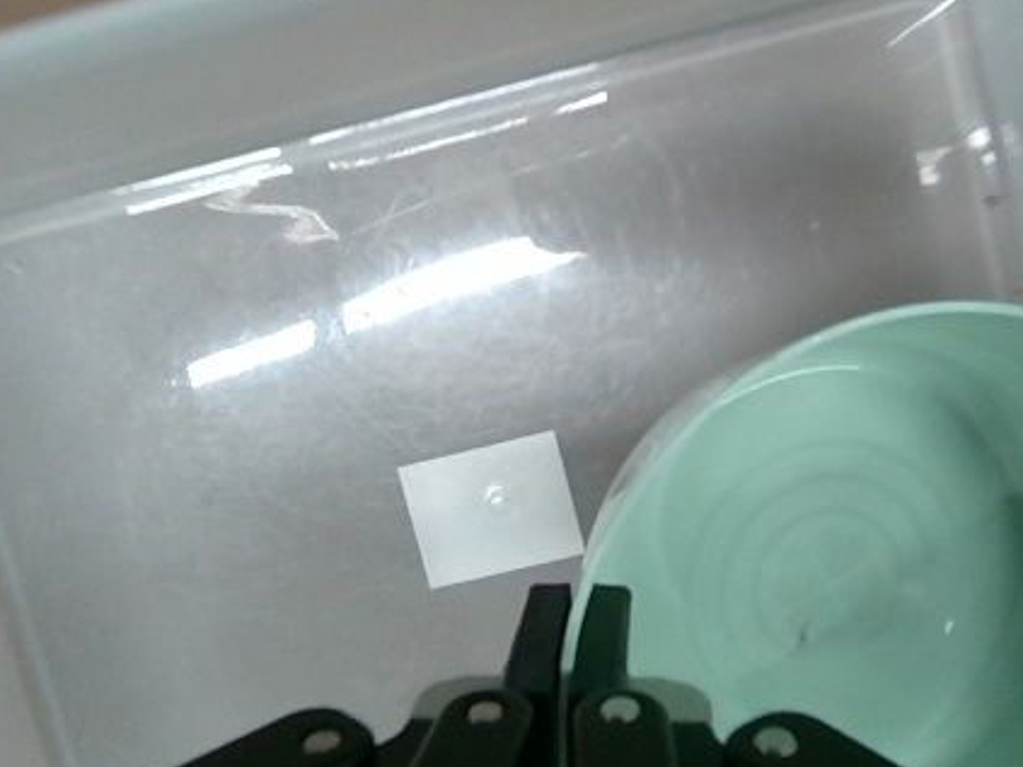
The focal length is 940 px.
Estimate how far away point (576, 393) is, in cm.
25.6
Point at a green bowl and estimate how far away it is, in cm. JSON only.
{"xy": [956, 535], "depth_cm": 19.4}
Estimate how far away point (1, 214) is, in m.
0.254
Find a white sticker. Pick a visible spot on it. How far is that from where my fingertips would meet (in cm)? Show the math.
Where the fingertips would meet: at (575, 677), depth: about 16.4 cm
White sticker: at (489, 506), depth: about 26.0 cm
Forward = object depth - fingertip depth = 26.0 - 16.4 = 9.6 cm
Right of the fingertips: about -3.0 cm
Down from the fingertips: about -1.1 cm
Straight-line distance = sqrt(forward^2 + right^2 + down^2) = sqrt(9.6^2 + (-3.0)^2 + (-1.1)^2) = 10.1 cm
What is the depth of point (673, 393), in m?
0.256
